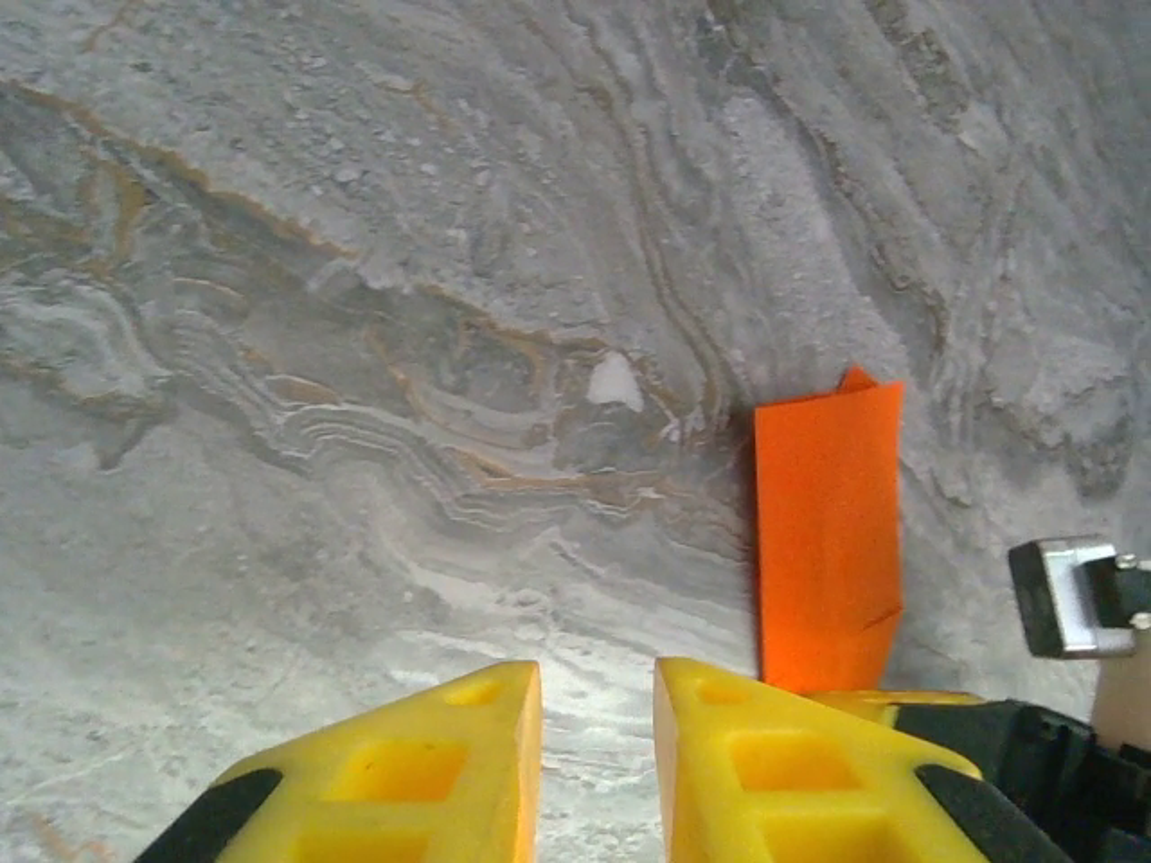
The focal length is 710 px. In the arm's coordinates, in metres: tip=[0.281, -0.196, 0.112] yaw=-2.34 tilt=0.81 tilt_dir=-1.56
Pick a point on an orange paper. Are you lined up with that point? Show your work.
Orange paper: pixel (824, 448)
Going straight down, the gripper lands at: (351, 605)
Offset right in the picture ≈ 0.182 m
Offset up in the picture ≈ 0.045 m
Picture right, in the arm's axes = (cos(yaw), sin(yaw)) = (cos(-2.34), sin(-2.34)) = (-0.696, -0.718)
Picture up, in the arm's axes = (-sin(yaw), cos(yaw)) = (0.718, -0.696)
Move = offset right × picture right + offset up × picture up = 0.182 × (-0.696, -0.718) + 0.045 × (0.718, -0.696) = (-0.094, -0.162) m
Goal = tip + move = (0.281, -0.196) + (-0.094, -0.162) = (0.187, -0.358) m
Distance to move = √((-0.094)² + (-0.162)²) = 0.187 m
Lined up (within 0.02 m)? 0.187 ≥ 0.02, so no
